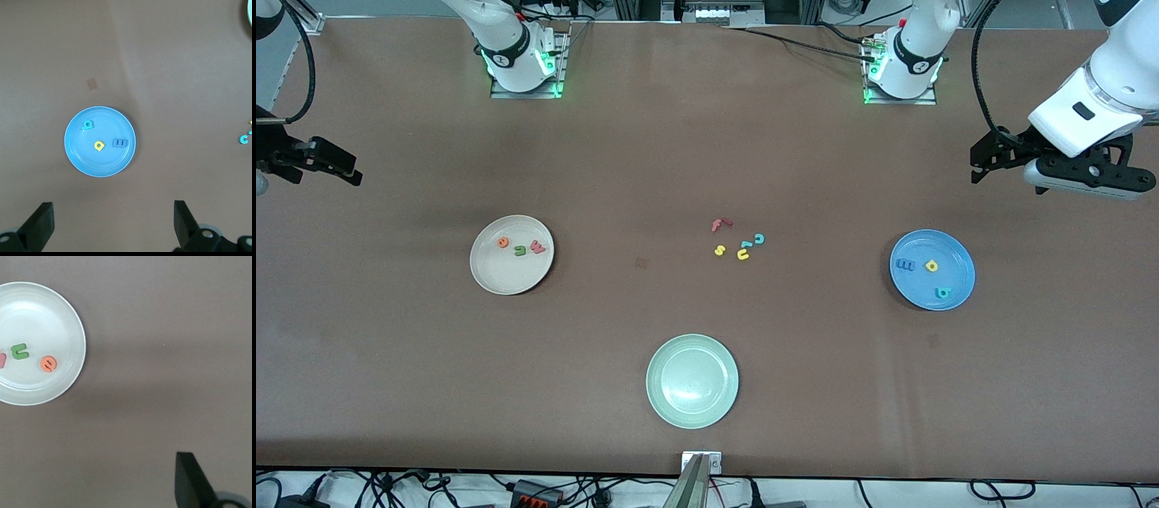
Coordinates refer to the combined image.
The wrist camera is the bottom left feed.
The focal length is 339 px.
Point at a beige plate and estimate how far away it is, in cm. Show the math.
Location: (26, 305)
Edges: (23, 282), (23, 405)
Span in the image = 405 − 282 = 123 px
Actual span ≈ 19.8 cm
Depth = focal length × actual span / span in the image = 339 × 19.8 / 123 = 54.6 cm
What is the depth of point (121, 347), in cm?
55.5
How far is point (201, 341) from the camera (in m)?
0.552
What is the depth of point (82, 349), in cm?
53.3
